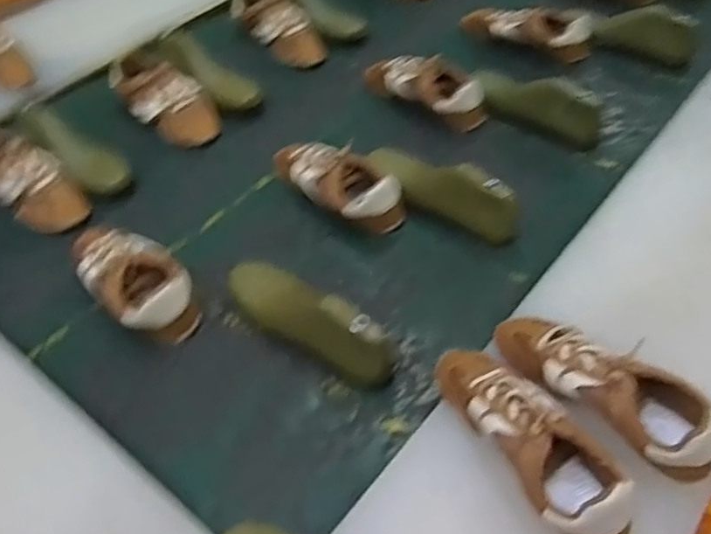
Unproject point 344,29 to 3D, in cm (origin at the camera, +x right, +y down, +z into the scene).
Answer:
(-2.1, -45.0, 124.8)

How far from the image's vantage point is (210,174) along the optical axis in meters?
0.989

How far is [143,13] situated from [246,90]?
641 millimetres

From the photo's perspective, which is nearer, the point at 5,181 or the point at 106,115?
the point at 5,181

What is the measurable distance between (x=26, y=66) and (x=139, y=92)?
193mm

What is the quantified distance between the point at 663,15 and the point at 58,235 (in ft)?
3.296

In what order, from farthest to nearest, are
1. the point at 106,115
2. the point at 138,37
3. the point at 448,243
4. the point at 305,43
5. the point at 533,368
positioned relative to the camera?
the point at 138,37 > the point at 305,43 > the point at 106,115 > the point at 448,243 > the point at 533,368

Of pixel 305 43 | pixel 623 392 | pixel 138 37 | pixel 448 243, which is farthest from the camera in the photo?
pixel 138 37

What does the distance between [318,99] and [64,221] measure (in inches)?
17.40

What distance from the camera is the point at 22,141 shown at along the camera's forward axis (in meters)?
0.939

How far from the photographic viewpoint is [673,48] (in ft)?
3.609

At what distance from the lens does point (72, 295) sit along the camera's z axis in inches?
32.59

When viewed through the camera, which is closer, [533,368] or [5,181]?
[533,368]

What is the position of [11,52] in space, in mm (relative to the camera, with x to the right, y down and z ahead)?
(-560, -349, 1075)

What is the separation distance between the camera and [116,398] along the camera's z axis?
70.7 cm

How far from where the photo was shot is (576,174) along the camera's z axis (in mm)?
916

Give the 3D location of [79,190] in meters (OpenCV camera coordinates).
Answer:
(-0.386, -0.107, 0.919)

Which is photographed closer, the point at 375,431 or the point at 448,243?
the point at 375,431

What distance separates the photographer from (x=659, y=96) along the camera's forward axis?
1124mm

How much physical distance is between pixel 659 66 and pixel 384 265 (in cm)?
63.7

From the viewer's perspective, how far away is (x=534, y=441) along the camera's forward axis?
553 millimetres

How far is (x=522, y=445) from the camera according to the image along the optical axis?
1.825 ft

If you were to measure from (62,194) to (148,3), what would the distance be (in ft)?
2.663
